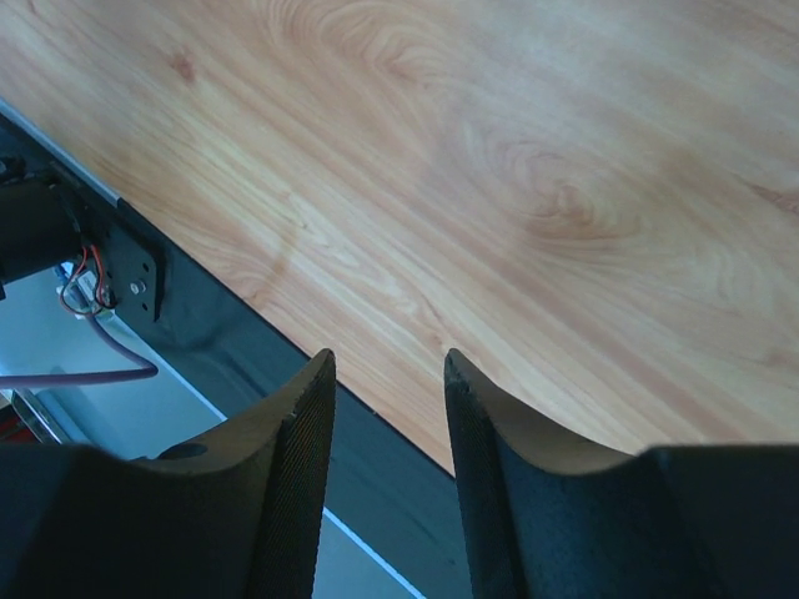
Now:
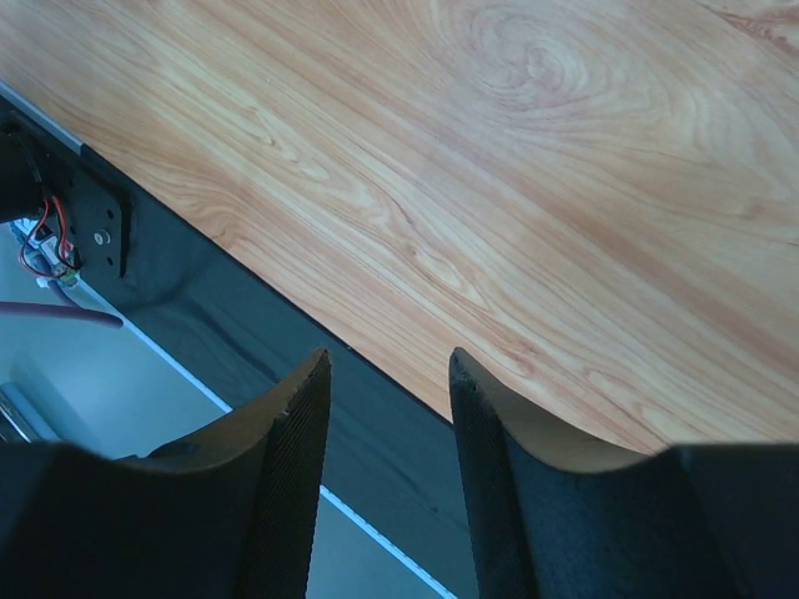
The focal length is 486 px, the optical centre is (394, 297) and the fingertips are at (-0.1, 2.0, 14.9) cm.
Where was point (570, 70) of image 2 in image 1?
[600, 210]
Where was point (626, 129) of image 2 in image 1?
[651, 269]
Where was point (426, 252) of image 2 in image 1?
[451, 344]
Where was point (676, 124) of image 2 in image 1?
[700, 272]
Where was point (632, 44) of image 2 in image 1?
[662, 197]
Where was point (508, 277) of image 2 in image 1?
[531, 378]
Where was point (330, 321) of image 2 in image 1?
[355, 386]
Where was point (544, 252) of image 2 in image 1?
[566, 362]
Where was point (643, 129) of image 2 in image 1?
[668, 271]
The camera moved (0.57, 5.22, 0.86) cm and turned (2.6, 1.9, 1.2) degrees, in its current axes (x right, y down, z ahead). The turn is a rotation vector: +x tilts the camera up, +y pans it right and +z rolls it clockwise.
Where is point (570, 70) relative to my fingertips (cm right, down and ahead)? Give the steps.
Match in image 1: (600, 210)
Lens distortion: small
Without the rotation = (600, 210) rotated by (-2.6, -1.9, -1.2) degrees = (578, 230)
Parallax in y = 230 − 70 = 160 px
Pixels from centre = 230 − 297 = -67 px
Depth = (focal length × move down − pixels from centre × move ahead) / parallax = (486 × 5.22 − (-67) × 0.86) / 160 = (2536.92 − (-57.62)) / 160 = 2594.54 / 160 = 16.2 cm
Right of the camera = (x − centre x) × depth / focal length = (570 − 394) × 16.2 / 486 = 5.9 cm
Down from the camera = (y − centre y) × depth / focal length = (70 − 297) × 16.2 / 486 = -7.6 cm
Offset = (right, down, depth) − fingertips = (5.9, -7.6, 16.2) − (-0.1, 2.0, 14.9) = (6.0, -9.6, 1.3) cm
Would closing now pinch that exact spot? no
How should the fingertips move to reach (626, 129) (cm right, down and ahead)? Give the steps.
Match in image 1: (651, 269)
Lens distortion: small
Without the rotation = (651, 269) rotated by (-2.6, -1.9, -1.2) degrees = (630, 286)
Parallax in y = 286 − 129 = 157 px
Pixels from centre = 286 − 297 = -11 px
Depth = (focal length × move down − pixels from centre × move ahead) / parallax = (486 × 5.22 − (-11) × 0.86) / 157 = (2536.92 − (-9.46)) / 157 = 2546.38 / 157 = 16.2 cm
Right of the camera = (x − centre x) × depth / focal length = (626 − 394) × 16.2 / 486 = 7.7 cm
Down from the camera = (y − centre y) × depth / focal length = (129 − 297) × 16.2 / 486 = -5.6 cm
Offset = (right, down, depth) − fingertips = (7.7, -5.6, 16.2) − (-0.1, 2.0, 14.9) = (7.8, -7.6, 1.3) cm
Would closing now pinch that exact spot? no
